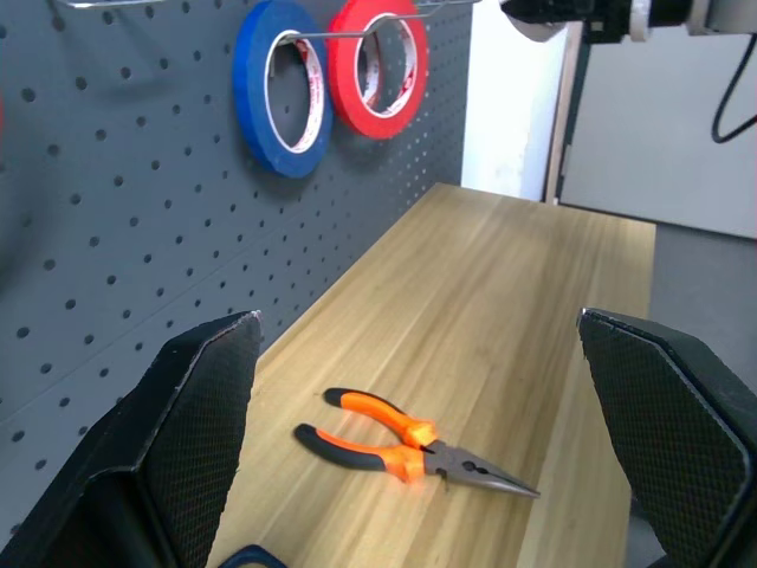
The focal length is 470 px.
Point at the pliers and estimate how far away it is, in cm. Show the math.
Pixel: (421, 454)
Edge pixels: (409, 482), (432, 423)
Size in the image = √((432 − 409)² + (482 − 423)²) = 63 px
Physical size ≈ 4.2 cm
Distance from the camera = focal length × physical size ÷ size in the image = 470 × 4.2 ÷ 63 = 31.3 cm
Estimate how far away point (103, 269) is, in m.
0.244
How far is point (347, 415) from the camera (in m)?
0.350
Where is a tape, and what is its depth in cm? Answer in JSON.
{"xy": [272, 20], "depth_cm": 28.6}
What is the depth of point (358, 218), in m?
0.495
